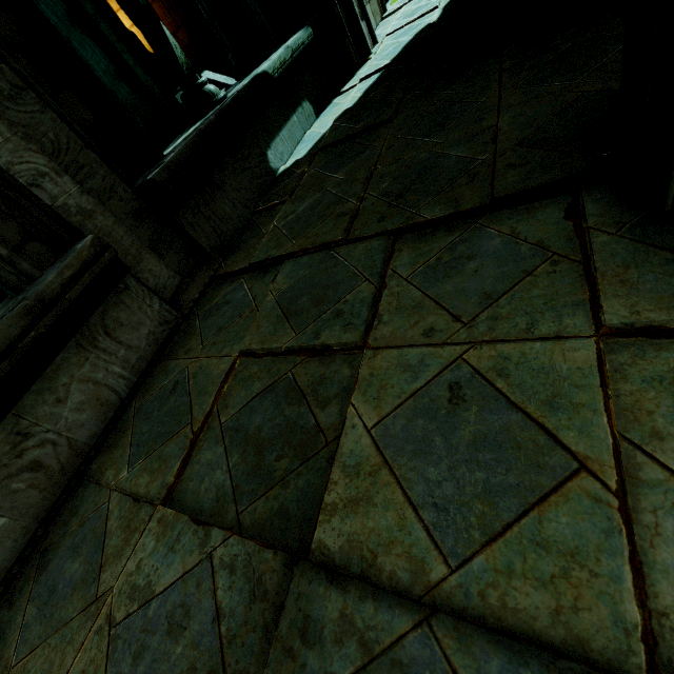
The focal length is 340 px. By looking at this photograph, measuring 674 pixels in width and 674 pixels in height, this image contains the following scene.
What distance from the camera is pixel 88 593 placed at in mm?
1375

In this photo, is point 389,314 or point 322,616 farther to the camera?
point 389,314

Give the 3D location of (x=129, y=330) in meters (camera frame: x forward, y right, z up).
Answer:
(2.13, -1.31, 0.04)

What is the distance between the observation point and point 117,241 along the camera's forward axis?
7.25 feet

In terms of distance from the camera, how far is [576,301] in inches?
43.9

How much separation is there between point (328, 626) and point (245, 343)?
4.34 feet

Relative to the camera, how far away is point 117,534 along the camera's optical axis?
1.50m

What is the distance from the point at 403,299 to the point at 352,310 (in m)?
0.25

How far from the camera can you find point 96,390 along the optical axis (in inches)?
77.1

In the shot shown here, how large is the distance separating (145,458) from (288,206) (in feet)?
6.62

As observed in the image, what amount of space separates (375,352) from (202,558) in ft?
3.23

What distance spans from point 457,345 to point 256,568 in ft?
3.29

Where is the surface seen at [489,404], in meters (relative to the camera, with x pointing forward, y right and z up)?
(1.03, 0.47, -0.21)

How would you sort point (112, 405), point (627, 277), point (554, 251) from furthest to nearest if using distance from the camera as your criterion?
point (112, 405)
point (554, 251)
point (627, 277)

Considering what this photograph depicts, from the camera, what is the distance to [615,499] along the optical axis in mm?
771

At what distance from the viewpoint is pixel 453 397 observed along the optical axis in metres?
1.10

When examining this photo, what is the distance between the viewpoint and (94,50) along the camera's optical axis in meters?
5.11

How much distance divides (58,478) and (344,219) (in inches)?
84.6

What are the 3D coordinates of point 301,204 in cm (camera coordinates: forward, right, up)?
(259, -27, 101)

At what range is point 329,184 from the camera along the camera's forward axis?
256 centimetres

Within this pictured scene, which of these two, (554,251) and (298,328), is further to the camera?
(298,328)

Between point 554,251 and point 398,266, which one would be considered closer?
point 554,251

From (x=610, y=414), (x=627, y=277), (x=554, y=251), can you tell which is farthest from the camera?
(x=554, y=251)
